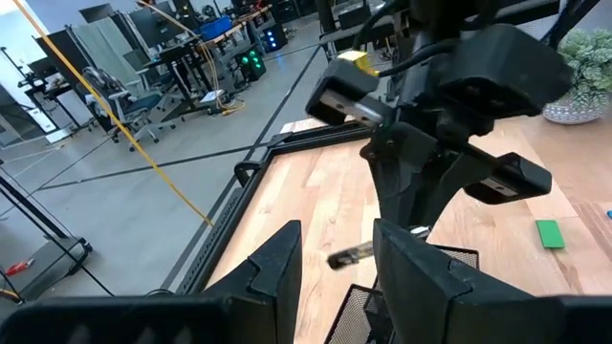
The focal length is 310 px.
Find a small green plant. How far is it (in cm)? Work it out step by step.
Pixel: (585, 47)
Opposite edges: (585, 31), (585, 107)
Apparent span = 107 - 31 = 76 px
True span ~ 11.9 cm
Distance from the camera = focal length * true span / apparent span = 310 * 11.9 / 76 = 48.5 cm
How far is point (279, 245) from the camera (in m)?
0.08
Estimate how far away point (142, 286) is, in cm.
188.7
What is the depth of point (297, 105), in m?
3.48
